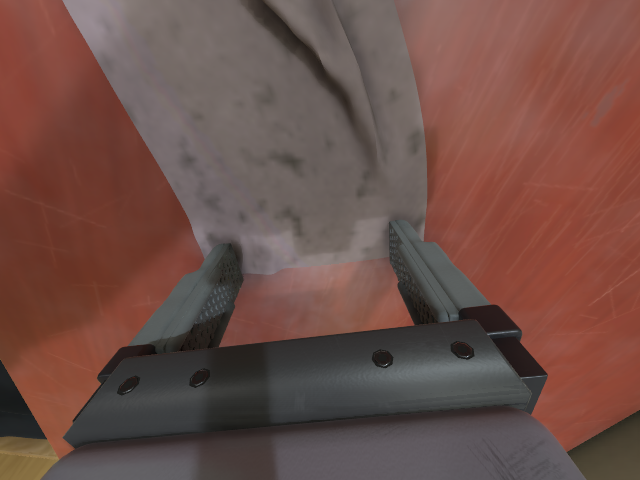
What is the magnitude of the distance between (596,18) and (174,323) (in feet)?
0.67

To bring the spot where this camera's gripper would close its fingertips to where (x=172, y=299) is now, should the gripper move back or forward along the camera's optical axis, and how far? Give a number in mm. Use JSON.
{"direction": "back", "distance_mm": 47}

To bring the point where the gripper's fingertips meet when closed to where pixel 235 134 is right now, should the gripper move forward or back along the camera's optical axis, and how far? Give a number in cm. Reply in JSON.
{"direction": "back", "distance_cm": 3.3}

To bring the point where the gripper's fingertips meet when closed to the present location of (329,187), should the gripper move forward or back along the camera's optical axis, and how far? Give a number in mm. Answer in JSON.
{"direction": "back", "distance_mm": 19}

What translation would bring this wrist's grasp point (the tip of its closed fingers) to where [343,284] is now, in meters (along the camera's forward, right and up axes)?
(0.016, 0.021, -0.023)

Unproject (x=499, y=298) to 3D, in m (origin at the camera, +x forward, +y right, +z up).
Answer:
(0.178, 0.127, -0.041)

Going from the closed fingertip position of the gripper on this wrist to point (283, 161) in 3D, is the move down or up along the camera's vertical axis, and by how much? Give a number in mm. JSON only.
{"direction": "up", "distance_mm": 47}

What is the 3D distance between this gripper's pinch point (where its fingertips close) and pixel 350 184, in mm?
47

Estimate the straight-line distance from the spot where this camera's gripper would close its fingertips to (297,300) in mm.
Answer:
43

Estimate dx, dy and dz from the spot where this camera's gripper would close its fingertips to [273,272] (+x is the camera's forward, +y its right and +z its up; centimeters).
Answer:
(0.3, -2.4, -1.3)

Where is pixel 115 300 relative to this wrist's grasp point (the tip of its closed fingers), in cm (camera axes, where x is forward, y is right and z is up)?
(1.9, -13.6, -3.4)

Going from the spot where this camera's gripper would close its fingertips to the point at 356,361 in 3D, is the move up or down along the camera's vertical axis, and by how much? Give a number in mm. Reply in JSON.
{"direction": "down", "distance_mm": 20}

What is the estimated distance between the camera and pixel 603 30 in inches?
4.05

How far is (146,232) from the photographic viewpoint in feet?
0.48

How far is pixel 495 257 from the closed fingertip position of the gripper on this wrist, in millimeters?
117

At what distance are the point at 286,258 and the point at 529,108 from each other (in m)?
0.14

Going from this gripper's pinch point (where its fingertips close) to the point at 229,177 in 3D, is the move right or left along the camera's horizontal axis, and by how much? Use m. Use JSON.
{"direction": "left", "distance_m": 0.042}

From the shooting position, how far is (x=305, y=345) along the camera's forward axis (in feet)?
0.21

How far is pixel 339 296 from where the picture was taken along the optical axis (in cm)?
17.4

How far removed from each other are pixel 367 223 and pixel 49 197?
6.83 inches
